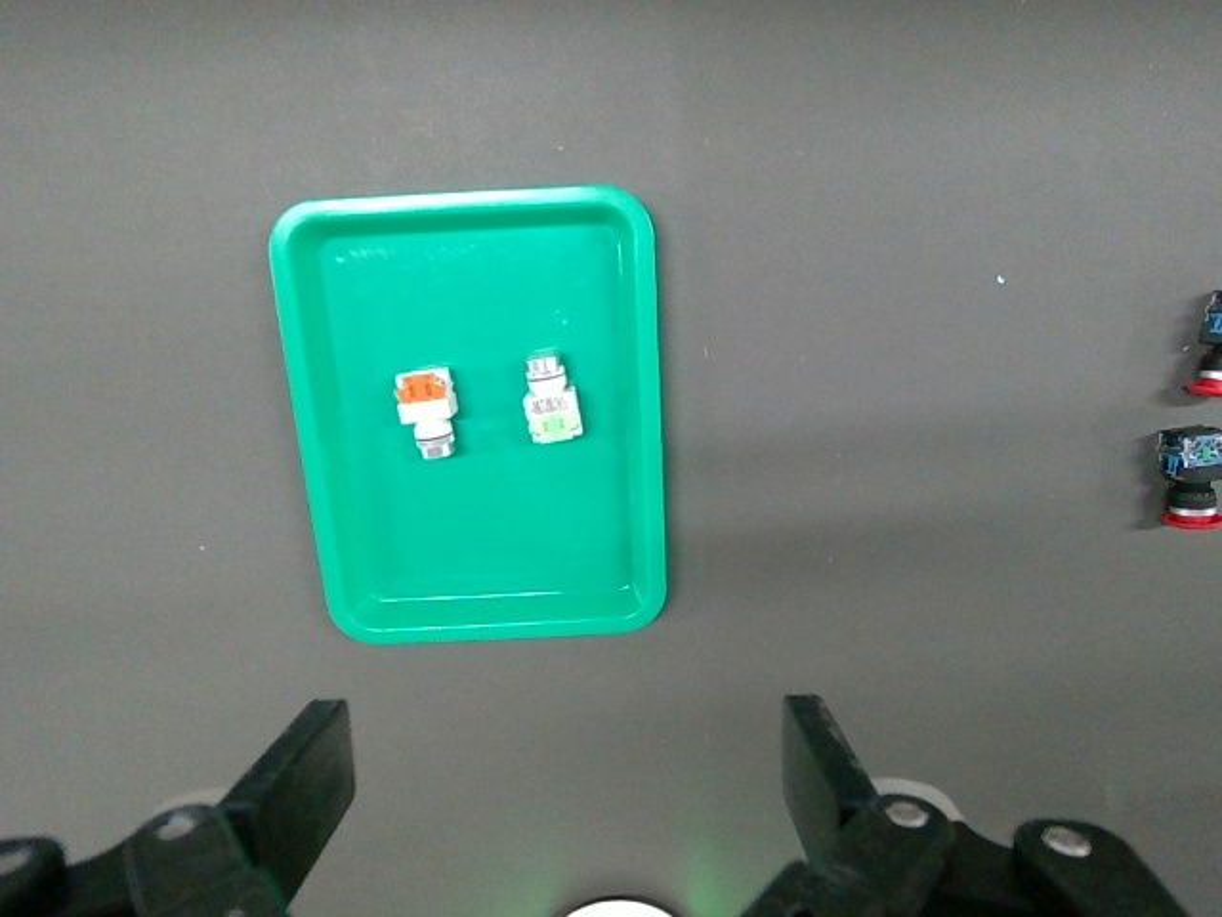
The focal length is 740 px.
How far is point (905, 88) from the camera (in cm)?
50.6
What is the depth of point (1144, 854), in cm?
67.8
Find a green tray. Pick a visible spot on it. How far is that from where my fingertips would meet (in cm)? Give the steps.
Where the fingertips would meet: at (570, 746), depth ≈ 16.4 cm
Green tray: at (516, 535), depth ≈ 58.8 cm
Forward = object depth - fingertip depth = 58.8 - 16.4 = 42.4 cm
Right of the fingertips ≈ -6.9 cm
Down from the fingertips ≈ -0.7 cm
Distance = sqrt(forward^2 + right^2 + down^2) = sqrt(42.4^2 + (-6.9)^2 + (-0.7)^2) = 43.0 cm
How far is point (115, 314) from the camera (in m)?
0.54
